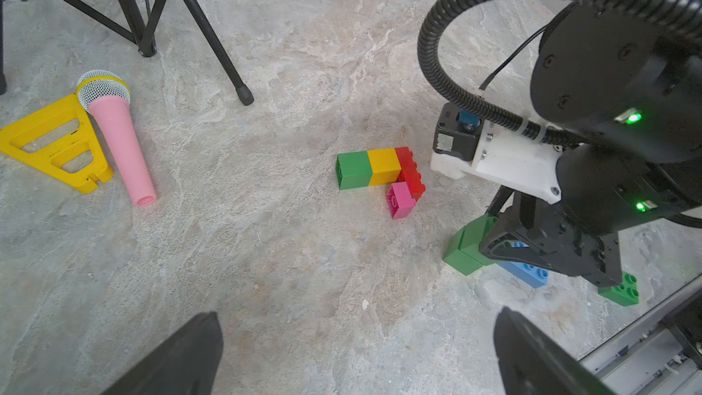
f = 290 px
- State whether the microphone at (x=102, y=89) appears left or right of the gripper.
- Left
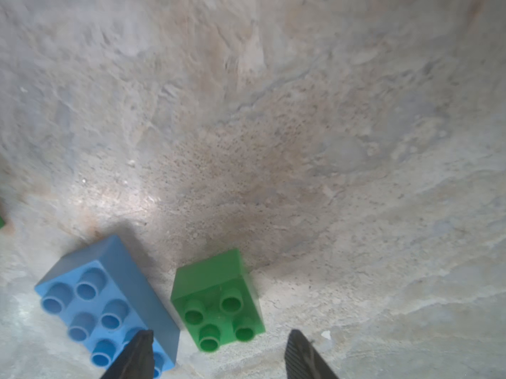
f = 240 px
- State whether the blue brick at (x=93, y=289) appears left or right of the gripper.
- Left
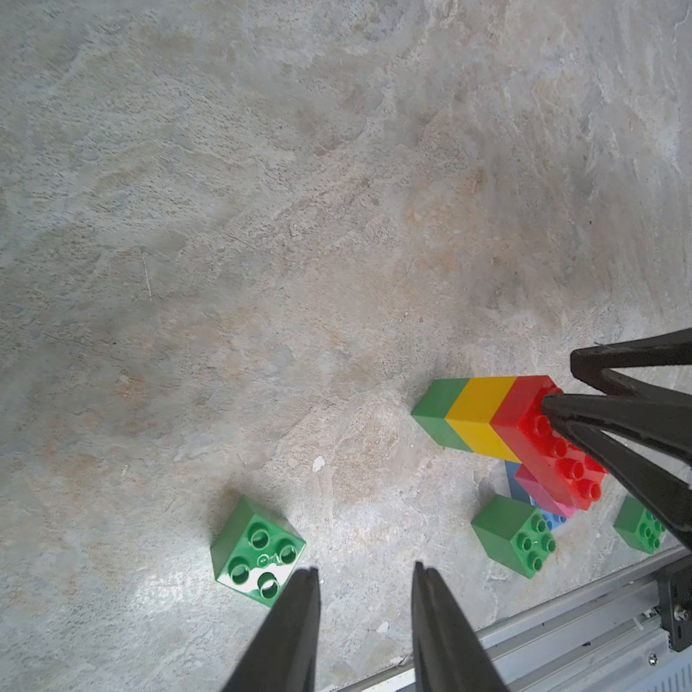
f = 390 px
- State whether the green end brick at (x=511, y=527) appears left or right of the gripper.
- Right
